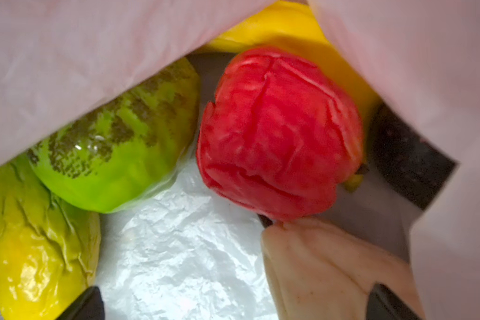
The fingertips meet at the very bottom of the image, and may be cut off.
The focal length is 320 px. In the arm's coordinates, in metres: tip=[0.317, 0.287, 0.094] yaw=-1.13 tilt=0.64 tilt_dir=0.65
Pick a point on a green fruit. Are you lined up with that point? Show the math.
Green fruit: pixel (109, 158)
Where the gripper would land if lowered straight down: (249, 248)
Gap right in the image: about -0.044 m
Gap up in the image: about 0.043 m
Image right, in the arm's axes = (cos(yaw), sin(yaw)) = (cos(-1.13), sin(-1.13)) = (0.427, -0.904)
Image up, in the arm's axes = (-sin(yaw), cos(yaw)) = (0.904, 0.427)
Move = gap right * image right + gap up * image up = -0.044 * (0.427, -0.904) + 0.043 * (0.904, 0.427) = (0.020, 0.058) m
New position = tip + move = (0.317, 0.287) + (0.020, 0.058) = (0.337, 0.345) m
Distance to move = sqrt(0.020^2 + 0.058^2) = 0.061 m
Lined up (within 0.02 m)? 0.061 >= 0.02, so no
